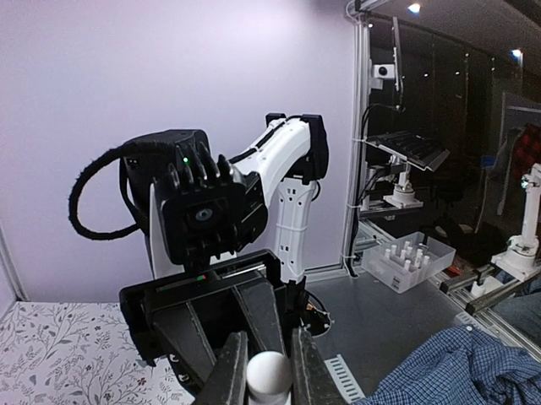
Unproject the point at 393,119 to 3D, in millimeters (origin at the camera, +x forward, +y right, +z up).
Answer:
(692, 331, 209)

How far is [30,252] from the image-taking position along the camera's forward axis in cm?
61.6

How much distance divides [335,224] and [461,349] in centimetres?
48.1

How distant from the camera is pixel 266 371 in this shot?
77 mm

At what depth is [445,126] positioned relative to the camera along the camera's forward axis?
144.61 inches

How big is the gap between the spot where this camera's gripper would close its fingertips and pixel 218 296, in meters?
0.06

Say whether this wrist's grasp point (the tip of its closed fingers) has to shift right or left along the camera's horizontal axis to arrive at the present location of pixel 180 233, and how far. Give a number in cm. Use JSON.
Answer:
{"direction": "left", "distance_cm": 3.6}

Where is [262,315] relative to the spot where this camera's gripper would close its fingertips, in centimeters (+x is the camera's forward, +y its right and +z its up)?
(4.4, -0.3, -0.8)

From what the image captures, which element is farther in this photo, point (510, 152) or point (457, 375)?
point (510, 152)

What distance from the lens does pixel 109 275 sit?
0.69 metres

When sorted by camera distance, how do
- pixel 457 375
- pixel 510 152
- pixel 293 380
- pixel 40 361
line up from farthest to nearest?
pixel 510 152, pixel 40 361, pixel 457 375, pixel 293 380

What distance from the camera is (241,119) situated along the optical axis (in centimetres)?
65.4

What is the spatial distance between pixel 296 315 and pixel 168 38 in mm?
654

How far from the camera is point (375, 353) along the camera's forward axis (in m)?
0.51

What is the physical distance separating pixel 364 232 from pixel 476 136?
3.45 metres

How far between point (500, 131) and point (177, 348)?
3993mm

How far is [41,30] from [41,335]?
739 millimetres

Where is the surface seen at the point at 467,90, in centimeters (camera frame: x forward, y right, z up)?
(332.4, 292.9, 158.3)

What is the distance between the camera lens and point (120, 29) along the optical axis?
52.4 cm

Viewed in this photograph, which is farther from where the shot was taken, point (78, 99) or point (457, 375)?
point (78, 99)

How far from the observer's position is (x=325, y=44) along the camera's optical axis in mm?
639

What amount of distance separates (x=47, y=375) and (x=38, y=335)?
14.3cm

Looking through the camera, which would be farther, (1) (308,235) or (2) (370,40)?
(1) (308,235)

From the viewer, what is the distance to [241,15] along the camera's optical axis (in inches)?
22.73

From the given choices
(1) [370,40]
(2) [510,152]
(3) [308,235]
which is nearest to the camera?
(1) [370,40]

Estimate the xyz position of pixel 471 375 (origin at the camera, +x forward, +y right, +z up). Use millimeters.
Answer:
(364, 369, -320)

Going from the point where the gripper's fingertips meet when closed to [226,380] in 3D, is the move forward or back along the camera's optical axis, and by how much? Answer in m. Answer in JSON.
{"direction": "back", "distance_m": 0.030}
